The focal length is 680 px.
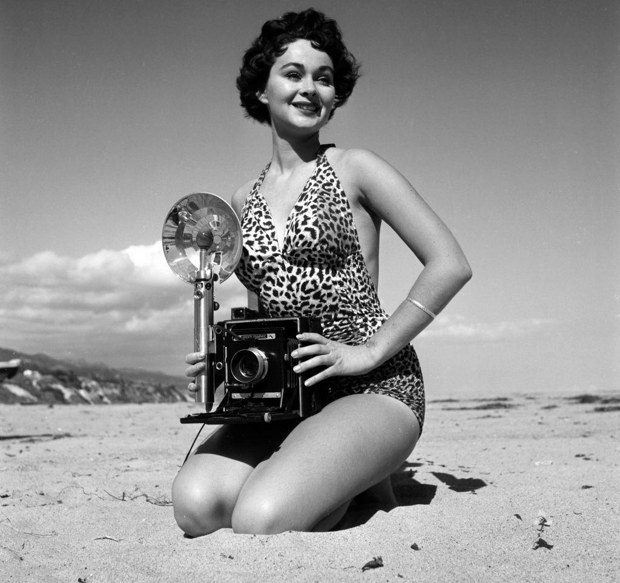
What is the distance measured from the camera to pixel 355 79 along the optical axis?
3182 millimetres

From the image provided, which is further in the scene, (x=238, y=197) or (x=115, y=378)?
(x=115, y=378)

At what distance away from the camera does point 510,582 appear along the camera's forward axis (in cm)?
189

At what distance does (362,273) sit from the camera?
280 centimetres

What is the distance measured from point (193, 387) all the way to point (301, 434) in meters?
0.46

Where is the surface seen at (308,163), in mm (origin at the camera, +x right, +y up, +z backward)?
(-7, 565, -2996)

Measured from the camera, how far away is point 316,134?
120 inches

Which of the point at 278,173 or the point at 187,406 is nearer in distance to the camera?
the point at 278,173

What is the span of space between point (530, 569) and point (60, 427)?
17.8ft

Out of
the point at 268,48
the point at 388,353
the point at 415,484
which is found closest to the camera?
the point at 388,353

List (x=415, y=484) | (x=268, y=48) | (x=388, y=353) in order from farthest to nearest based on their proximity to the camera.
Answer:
(x=415, y=484) > (x=268, y=48) > (x=388, y=353)

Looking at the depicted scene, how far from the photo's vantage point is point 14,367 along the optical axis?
6.03 m

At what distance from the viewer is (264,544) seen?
2.06 m

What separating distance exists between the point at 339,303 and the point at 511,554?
109cm

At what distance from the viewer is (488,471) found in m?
4.04

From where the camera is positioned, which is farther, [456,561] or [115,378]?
[115,378]

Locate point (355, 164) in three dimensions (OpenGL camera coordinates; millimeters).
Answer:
(189, 527, -2807)

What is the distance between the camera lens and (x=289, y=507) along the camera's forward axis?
2.21m

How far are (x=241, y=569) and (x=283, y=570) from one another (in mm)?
122

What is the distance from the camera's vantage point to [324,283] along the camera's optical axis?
269 cm

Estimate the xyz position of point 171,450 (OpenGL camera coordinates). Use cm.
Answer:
(-103, -118, -502)

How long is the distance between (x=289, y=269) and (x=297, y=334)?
0.37 meters

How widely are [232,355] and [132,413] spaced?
228 inches
